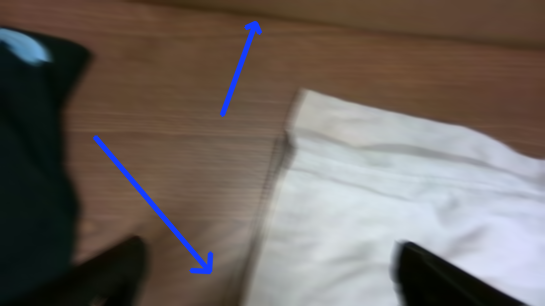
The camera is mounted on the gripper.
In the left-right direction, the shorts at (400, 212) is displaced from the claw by 141 mm right.
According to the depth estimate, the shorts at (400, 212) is 305 mm from the camera.
